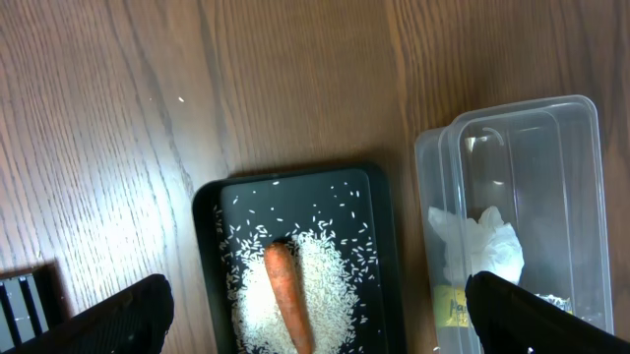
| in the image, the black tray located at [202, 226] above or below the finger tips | above |
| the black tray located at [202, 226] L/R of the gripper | left |
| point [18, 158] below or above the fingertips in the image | above |
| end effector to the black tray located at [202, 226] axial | 7.6 in |
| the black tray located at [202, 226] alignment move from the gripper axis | left 4.5 in; down 4.4 in |
